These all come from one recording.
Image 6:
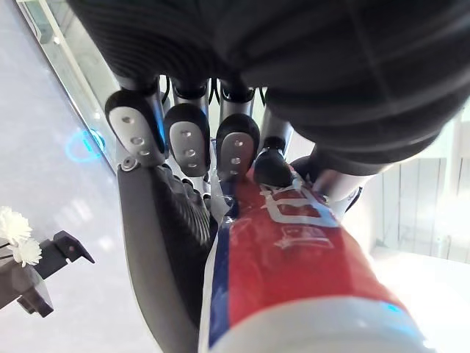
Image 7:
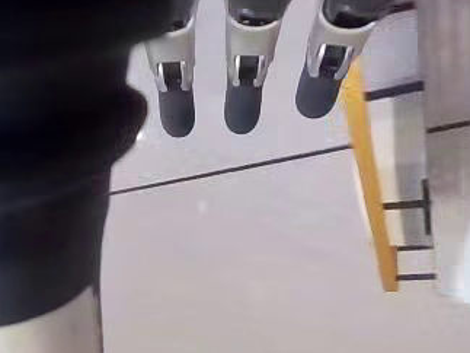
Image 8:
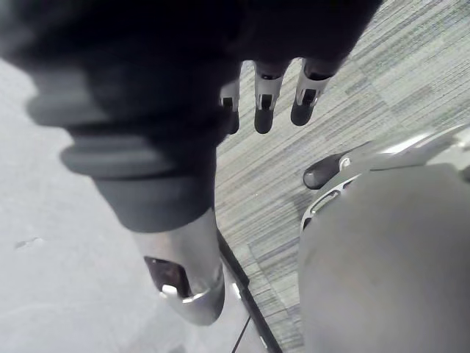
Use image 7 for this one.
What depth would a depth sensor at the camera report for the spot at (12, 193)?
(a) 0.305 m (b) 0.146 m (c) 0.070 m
(c) 0.070 m
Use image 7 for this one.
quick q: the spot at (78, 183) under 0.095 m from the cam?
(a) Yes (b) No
(a) Yes
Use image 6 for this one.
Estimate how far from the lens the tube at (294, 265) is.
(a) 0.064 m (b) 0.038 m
(a) 0.064 m
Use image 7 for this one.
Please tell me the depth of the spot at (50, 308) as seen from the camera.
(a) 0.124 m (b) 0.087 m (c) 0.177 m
(b) 0.087 m
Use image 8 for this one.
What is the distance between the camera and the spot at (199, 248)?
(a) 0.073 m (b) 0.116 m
(a) 0.073 m
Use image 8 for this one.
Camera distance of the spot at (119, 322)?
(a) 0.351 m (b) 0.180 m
(a) 0.351 m
